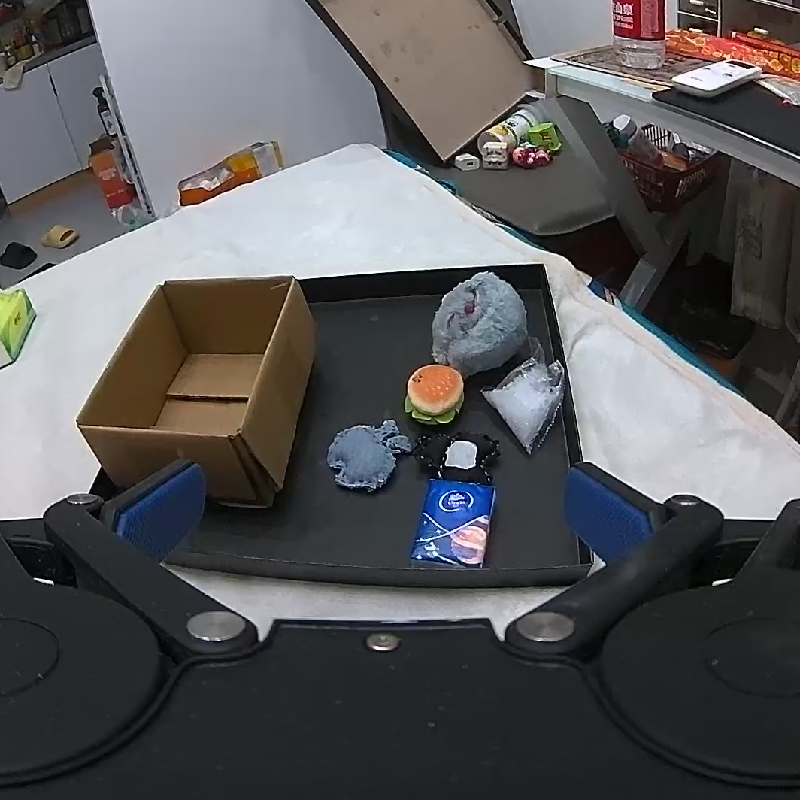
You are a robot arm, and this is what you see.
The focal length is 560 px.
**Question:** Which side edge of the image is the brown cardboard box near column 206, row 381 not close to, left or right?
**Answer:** right

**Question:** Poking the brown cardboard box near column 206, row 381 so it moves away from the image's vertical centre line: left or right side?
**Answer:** right

